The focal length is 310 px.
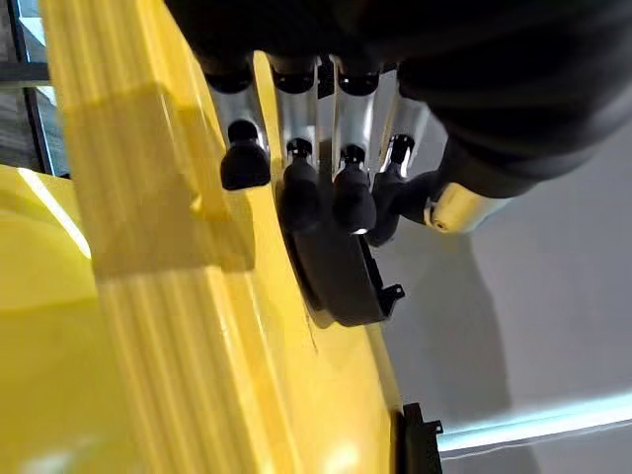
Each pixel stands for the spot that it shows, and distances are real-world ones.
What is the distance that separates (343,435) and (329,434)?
1.15 inches

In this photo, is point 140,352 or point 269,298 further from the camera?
point 269,298

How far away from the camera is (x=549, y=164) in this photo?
60 millimetres

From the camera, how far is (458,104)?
0.06 m

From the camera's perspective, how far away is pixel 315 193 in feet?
0.36

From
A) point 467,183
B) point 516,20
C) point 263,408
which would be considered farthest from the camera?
point 263,408

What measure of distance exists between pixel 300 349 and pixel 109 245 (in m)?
0.09

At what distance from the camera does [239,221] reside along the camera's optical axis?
11.6 centimetres

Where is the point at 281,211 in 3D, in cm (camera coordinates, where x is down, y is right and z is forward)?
(-1.5, -1.4, 10.6)

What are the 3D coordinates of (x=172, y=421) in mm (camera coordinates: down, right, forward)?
(47, -43, 89)

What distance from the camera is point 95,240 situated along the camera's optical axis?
0.299ft

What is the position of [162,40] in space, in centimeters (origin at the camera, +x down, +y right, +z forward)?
(-7.0, -5.2, 10.1)

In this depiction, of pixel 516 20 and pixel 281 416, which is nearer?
pixel 516 20

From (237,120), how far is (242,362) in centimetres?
7.4

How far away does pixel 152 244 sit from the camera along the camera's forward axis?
3.63 inches

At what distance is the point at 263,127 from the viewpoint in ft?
0.33

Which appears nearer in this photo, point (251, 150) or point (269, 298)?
point (251, 150)

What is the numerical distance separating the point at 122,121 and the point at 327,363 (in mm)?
163

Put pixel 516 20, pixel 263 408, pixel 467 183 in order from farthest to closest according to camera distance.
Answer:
pixel 263 408 > pixel 467 183 > pixel 516 20

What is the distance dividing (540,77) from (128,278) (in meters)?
0.10

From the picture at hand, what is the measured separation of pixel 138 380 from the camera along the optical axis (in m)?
0.09

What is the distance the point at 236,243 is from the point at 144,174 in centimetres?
3.5

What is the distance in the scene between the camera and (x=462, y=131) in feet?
0.20
